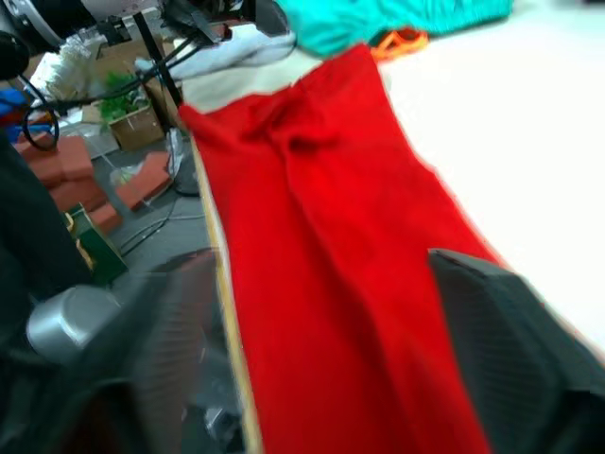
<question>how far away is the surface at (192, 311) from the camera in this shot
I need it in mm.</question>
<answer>85 mm</answer>
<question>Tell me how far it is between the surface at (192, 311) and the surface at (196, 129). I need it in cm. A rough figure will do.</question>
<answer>27 cm</answer>
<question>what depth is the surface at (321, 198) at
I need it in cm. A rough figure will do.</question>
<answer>24 cm</answer>
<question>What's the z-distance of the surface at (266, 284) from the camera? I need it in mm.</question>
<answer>189 mm</answer>
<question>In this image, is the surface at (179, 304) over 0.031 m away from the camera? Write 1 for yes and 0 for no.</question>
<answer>1</answer>
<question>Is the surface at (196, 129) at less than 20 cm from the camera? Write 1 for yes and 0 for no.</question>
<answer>0</answer>
